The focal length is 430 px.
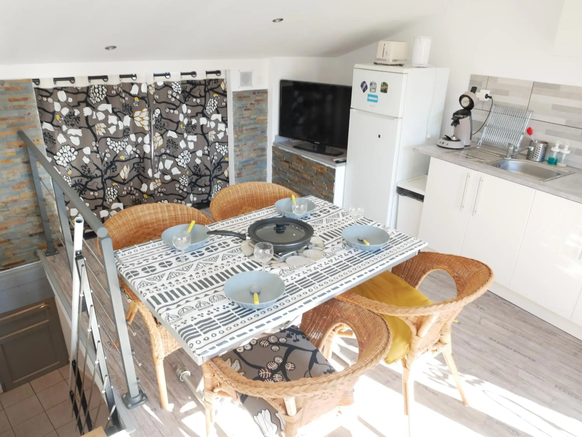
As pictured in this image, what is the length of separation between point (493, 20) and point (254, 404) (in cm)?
318

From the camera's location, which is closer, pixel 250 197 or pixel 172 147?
pixel 250 197

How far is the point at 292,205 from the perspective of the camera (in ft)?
7.64

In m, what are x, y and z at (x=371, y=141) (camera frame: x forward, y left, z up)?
(3.55, -0.67, 0.64)

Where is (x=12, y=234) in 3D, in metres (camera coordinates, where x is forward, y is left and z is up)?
(3.16, 2.06, -0.12)

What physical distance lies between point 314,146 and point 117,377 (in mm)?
2834

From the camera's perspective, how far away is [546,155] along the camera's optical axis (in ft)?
10.0

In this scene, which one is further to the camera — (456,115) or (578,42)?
(456,115)

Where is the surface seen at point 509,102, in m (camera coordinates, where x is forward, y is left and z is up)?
(3.22, -1.66, 0.88)

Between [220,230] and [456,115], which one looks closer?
[220,230]

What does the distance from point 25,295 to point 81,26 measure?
207 cm

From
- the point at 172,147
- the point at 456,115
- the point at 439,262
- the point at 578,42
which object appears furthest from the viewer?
the point at 172,147

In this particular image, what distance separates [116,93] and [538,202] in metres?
3.20

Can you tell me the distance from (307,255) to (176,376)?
1010 millimetres

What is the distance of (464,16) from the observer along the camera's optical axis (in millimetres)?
3346

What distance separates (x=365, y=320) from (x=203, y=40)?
250cm

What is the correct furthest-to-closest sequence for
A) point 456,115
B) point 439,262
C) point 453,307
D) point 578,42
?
point 456,115 → point 578,42 → point 439,262 → point 453,307

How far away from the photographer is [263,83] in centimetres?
425

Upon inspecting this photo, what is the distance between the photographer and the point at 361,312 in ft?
5.81

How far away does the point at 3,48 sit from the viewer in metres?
2.51

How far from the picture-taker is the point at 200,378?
2232 millimetres

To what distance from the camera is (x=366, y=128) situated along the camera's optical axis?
356cm

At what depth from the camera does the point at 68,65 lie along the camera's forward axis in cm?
315
